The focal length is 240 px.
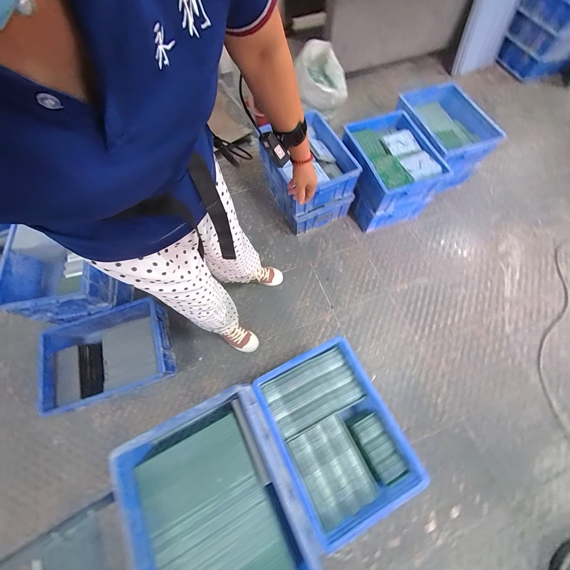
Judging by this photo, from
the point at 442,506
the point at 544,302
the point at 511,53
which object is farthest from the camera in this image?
the point at 511,53

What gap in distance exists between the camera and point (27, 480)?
0.960 metres

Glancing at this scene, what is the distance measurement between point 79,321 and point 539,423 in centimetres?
198.4

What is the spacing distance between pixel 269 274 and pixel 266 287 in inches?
2.74

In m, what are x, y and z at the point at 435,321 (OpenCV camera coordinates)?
(0.727, 0.175, 1.165)

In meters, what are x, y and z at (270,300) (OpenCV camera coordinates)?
(-0.071, 0.077, 1.213)

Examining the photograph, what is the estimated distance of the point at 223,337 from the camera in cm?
114.6

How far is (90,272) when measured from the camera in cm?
96.5

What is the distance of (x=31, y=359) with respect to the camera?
117.0cm

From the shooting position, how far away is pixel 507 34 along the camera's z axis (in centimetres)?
168.6

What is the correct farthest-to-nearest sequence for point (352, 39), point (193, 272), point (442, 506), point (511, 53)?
point (511, 53)
point (352, 39)
point (442, 506)
point (193, 272)

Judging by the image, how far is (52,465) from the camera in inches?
38.97

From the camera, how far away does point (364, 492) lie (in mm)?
706

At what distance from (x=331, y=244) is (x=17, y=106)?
49.19 inches

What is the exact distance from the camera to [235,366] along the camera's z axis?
110.3 centimetres

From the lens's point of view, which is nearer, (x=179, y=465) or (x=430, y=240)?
(x=179, y=465)

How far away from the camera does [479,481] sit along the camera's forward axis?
93.6 cm

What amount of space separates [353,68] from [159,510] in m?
2.521

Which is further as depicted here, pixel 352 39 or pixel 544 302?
pixel 352 39

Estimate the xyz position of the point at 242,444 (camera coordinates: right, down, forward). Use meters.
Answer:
(-0.109, 0.409, 0.617)

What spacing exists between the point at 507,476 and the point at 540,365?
0.503 metres

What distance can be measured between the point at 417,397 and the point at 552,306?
2.777 feet

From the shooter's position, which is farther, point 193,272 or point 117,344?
point 117,344
